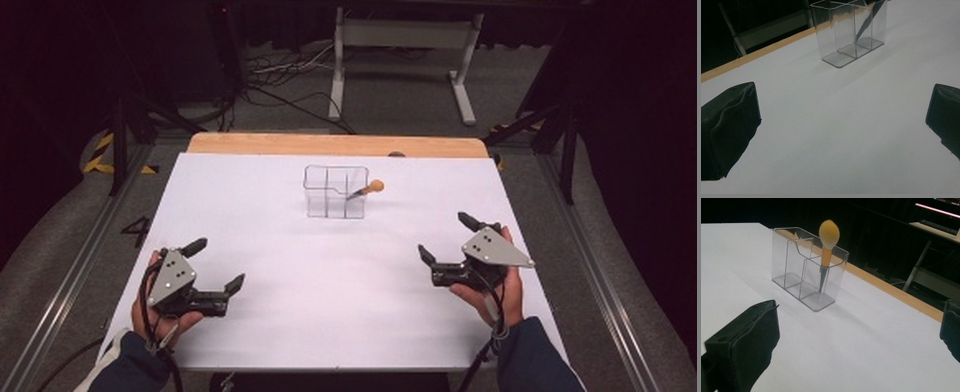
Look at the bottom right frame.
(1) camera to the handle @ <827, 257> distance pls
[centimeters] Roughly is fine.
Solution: 24 centimeters
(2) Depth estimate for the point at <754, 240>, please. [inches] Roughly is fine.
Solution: 20 inches
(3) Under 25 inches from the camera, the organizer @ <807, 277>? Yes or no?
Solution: yes
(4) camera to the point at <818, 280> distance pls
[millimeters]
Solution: 279 millimeters
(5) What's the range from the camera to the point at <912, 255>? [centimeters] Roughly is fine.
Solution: 189 centimeters
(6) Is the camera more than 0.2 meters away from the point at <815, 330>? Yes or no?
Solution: yes
